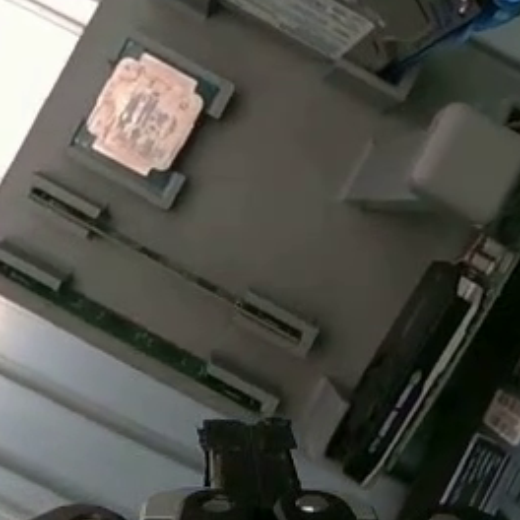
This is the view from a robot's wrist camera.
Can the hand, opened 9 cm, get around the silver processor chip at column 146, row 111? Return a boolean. true
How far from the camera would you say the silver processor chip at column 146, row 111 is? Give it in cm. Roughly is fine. 35
